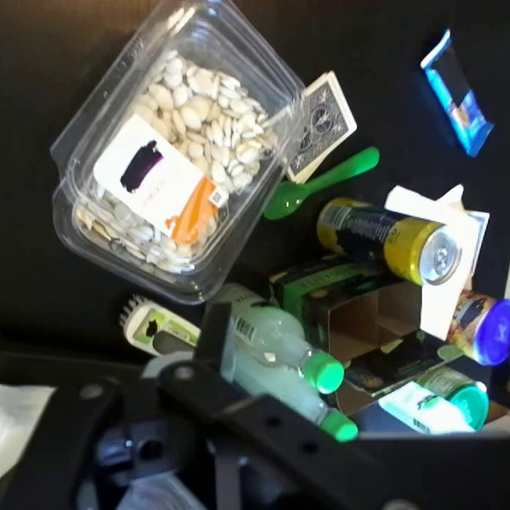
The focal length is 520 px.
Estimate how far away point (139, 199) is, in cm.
36.6
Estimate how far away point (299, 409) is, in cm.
44.2
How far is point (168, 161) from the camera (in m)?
0.363
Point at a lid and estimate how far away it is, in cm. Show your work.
Location: (322, 369)
Opposite edges: (307, 359), (339, 385)
Span in the image = √((339 - 307)² + (385 - 359)²) = 41 px
Real span ≈ 3.1 cm
Depth = focal length · real span / span in the image = 520 · 3.1 / 41 = 39.3 cm
